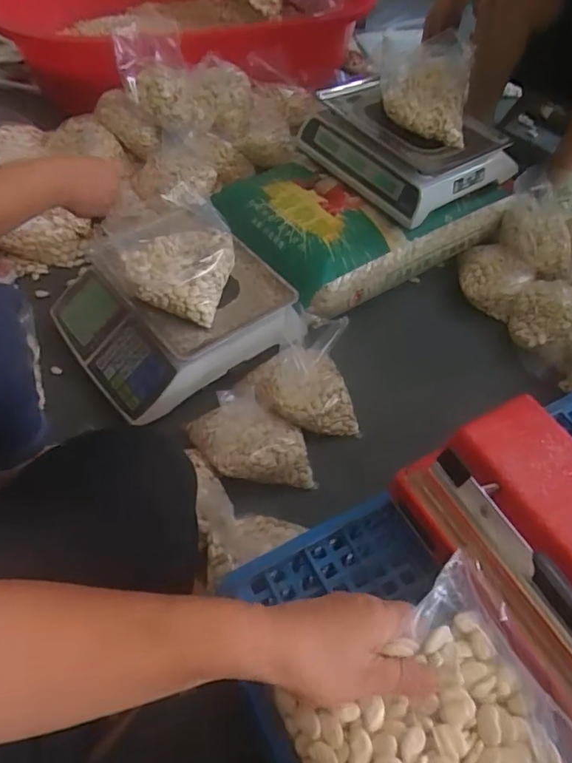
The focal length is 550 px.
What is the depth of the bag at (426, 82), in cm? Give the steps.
Opposite edges: (452, 30), (452, 147)
Real size ~ 23.0 cm
Size in the image = 147 - 30 = 117 px
Depth = focal length * real size / size in the image = 550 * 23.0 / 117 = 108.1 cm
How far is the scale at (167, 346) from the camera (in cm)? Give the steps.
Opposite edges: (87, 375), (268, 265)
Real size ~ 37.3 cm
Size in the image = sqrt((268 - 87)**2 + (375 - 265)**2) = 212 px
Depth = focal length * real size / size in the image = 550 * 37.3 / 212 = 96.8 cm
